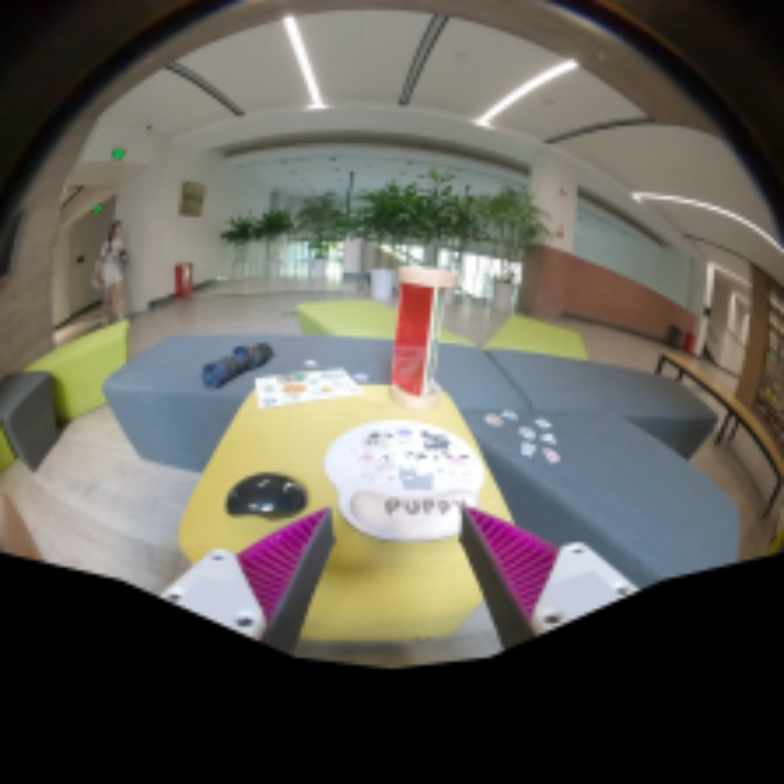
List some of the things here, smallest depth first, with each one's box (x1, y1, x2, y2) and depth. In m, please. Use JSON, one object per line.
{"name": "black computer mouse", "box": [228, 472, 308, 518], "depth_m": 0.321}
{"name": "sticker sheet", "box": [326, 420, 483, 542], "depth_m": 0.393}
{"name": "sticker sheet", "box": [256, 368, 364, 410], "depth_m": 0.617}
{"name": "green bench", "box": [298, 301, 476, 346], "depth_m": 1.314}
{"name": "green bench", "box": [483, 315, 588, 360], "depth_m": 1.392}
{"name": "green potted plant", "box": [480, 186, 550, 312], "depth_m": 3.649}
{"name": "red fire extinguisher box", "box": [175, 262, 192, 298], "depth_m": 4.037}
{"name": "green potted plant", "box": [220, 214, 256, 280], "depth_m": 5.151}
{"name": "green potted plant", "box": [256, 210, 294, 276], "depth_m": 5.204}
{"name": "green potted plant", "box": [294, 196, 350, 276], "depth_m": 5.286}

